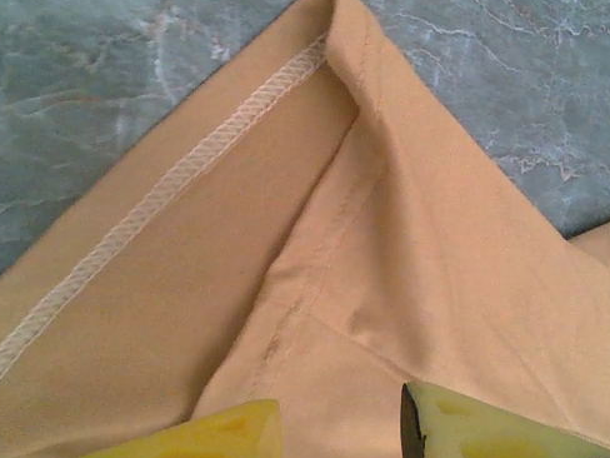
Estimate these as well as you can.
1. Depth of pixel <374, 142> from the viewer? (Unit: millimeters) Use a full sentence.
The distance between the lens and pixel <374, 142> is 142 mm.
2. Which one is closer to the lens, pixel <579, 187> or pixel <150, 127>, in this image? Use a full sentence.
Comparing how far pixel <579, 187> and pixel <150, 127> are from the camera, the nearer is pixel <150, 127>.
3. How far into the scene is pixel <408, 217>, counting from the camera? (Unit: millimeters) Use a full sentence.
Seen from the camera, pixel <408, 217> lies at a depth of 144 mm.
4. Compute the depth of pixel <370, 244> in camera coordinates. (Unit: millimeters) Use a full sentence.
Pixel <370, 244> appears at a camera distance of 152 mm.
